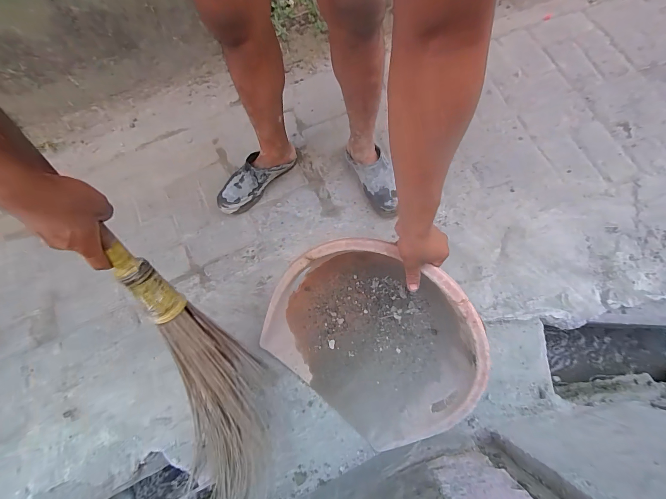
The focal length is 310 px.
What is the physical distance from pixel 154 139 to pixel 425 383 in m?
1.115

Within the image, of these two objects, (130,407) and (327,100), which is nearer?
(130,407)

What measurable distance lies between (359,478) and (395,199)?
2.139 feet

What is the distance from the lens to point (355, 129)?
32.05 inches

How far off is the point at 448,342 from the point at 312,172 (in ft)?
2.046

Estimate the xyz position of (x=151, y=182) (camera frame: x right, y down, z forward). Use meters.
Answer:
(-0.591, -0.218, 1.005)

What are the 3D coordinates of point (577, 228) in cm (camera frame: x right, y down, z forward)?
(63.1, -5.6, 79.8)

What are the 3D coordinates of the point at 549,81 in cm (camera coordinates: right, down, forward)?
(68.9, -53.4, 98.3)

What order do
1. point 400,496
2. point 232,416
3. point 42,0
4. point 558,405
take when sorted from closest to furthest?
1. point 400,496
2. point 232,416
3. point 558,405
4. point 42,0

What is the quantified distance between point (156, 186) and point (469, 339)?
3.283 feet

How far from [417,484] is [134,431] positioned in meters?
0.675

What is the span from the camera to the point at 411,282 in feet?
1.738

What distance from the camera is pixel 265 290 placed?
826 mm

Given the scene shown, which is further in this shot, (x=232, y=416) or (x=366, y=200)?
(x=366, y=200)

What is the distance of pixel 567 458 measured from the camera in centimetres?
46.4

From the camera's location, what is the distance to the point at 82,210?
368mm

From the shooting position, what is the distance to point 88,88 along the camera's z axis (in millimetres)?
963

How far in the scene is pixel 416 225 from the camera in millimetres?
439

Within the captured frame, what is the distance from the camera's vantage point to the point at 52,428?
2.595 ft

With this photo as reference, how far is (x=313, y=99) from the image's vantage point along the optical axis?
41.55 inches

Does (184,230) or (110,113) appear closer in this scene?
(184,230)

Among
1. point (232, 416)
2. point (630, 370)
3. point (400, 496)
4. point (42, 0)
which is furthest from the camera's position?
point (630, 370)

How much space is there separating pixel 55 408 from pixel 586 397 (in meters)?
1.310
